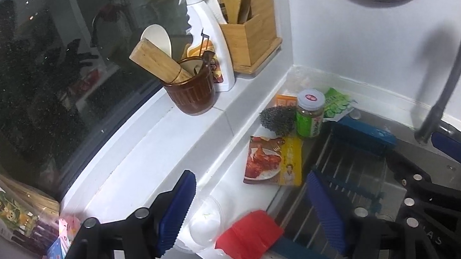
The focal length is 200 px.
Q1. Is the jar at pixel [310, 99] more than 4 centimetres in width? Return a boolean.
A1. true

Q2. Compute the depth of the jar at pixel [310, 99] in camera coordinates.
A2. 38.5 centimetres

